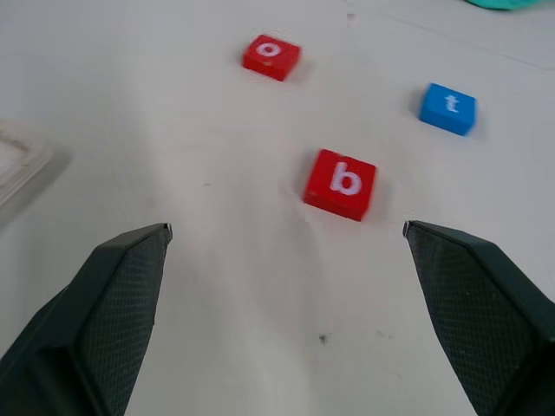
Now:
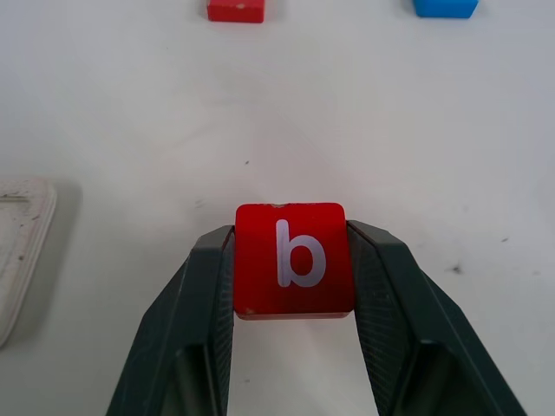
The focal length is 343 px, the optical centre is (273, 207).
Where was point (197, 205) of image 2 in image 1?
[147, 203]
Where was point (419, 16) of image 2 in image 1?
[420, 119]
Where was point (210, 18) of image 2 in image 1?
[243, 64]
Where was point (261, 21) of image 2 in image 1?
[282, 79]
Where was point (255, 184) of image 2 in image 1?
[201, 204]
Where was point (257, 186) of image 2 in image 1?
[201, 207]
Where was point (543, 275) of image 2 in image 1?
[401, 378]
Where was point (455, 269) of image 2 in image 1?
[322, 338]
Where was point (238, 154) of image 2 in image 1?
[202, 177]
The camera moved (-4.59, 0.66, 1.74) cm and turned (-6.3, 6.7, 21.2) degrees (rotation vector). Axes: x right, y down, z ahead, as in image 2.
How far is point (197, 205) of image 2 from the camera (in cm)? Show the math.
In image 1: (147, 203)
Lens distortion: small
Corrected for the turn = (147, 203) rotated by (6.3, -6.7, -21.2) degrees = (101, 221)
Parallax in x = 101 - 197 = -96 px
Pixels from centre = 101 - 273 = -172 px
Depth = (focal length · move right - pixels from centre · move ahead) / parallax = (343 · (-4.59) - (-172) · 1.74) / (-96) = (-1574.37 - (-299.28)) / (-96) = -1275.09 / (-96) = 13.3 cm
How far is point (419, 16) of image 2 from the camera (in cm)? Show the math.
In image 1: (420, 119)
Lens distortion: small
Corrected for the turn = (420, 119) rotated by (6.3, -6.7, -21.2) degrees = (332, 41)
Parallax in x = 332 - 419 = -87 px
Pixels from centre = 332 - 273 = 59 px
Depth = (focal length · move right - pixels from centre · move ahead) / parallax = (343 · (-4.59) - 59 · 1.74) / (-87) = (-1574.37 - 102.66) / (-87) = -1677.03 / (-87) = 19.3 cm
